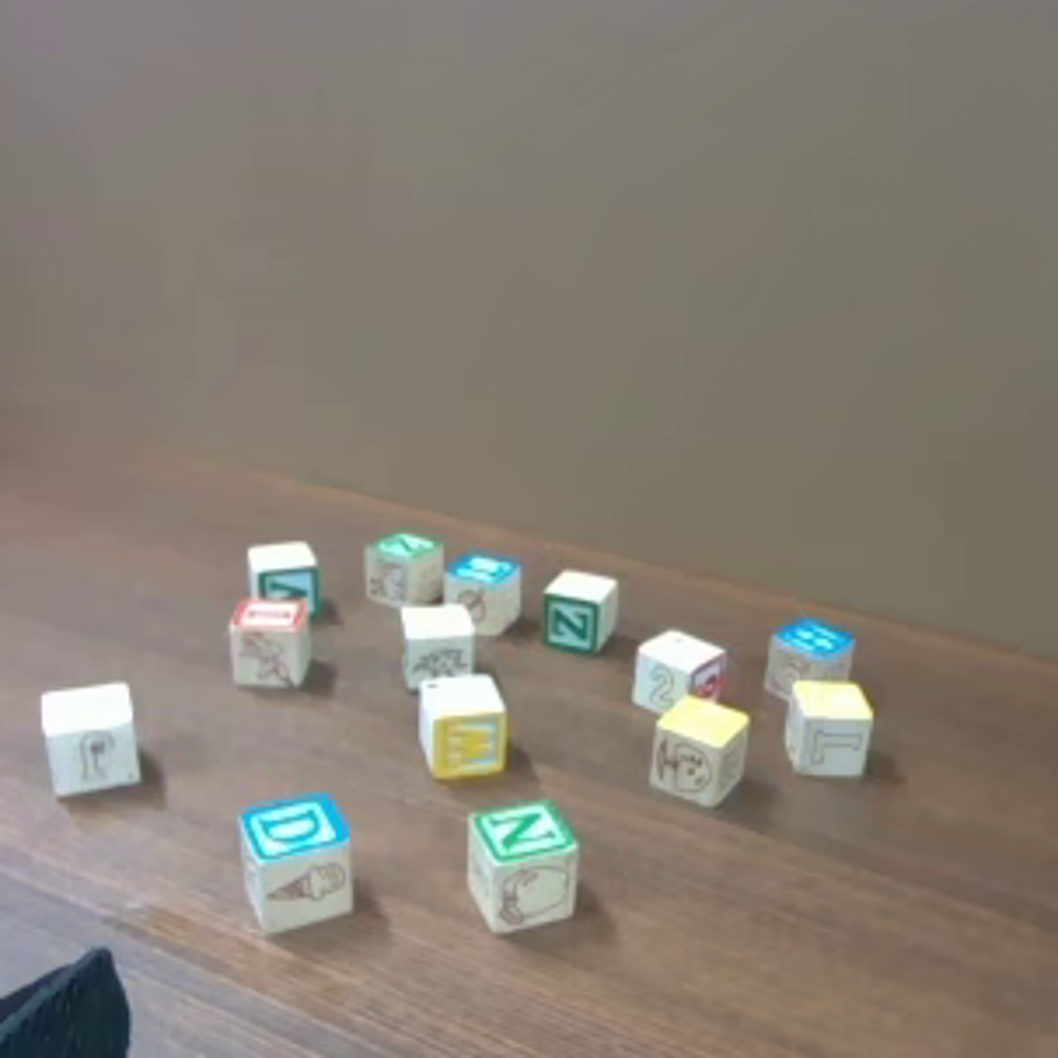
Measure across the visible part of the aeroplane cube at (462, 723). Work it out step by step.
True size: about 3.9 cm
Endpoints: (462, 679), (462, 776)
Size in the image = 776 - 679 = 97 px
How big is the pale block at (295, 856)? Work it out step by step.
True size: about 4.0 cm
Endpoints: (290, 801), (303, 923)
Size in the image = sqrt((303 - 290)^2 + (923 - 801)^2) = 123 px
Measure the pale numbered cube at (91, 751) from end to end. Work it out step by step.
True size: about 3.9 cm
Endpoints: (83, 687), (97, 788)
Size in the image = sqrt((97 - 83)^2 + (788 - 687)^2) = 102 px
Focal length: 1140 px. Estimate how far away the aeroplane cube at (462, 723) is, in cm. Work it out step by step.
Depth = focal length * true size / size in the image = 1140 * 3.9 / 97 = 45.8 cm
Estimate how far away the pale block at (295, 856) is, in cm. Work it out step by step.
Depth = focal length * true size / size in the image = 1140 * 4.0 / 123 = 37.1 cm
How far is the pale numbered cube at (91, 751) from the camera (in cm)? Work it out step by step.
Depth = focal length * true size / size in the image = 1140 * 3.9 / 102 = 43.6 cm
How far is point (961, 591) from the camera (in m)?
0.623
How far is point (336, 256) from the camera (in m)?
0.702
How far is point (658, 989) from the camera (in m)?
0.361
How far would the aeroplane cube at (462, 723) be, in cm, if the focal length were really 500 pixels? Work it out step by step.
Depth = focal length * true size / size in the image = 500 * 3.9 / 97 = 20.1 cm
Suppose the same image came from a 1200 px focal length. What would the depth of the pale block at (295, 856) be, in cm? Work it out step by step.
Depth = focal length * true size / size in the image = 1200 * 4.0 / 123 = 39.0 cm
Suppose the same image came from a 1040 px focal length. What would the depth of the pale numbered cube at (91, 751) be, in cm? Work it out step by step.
Depth = focal length * true size / size in the image = 1040 * 3.9 / 102 = 39.8 cm
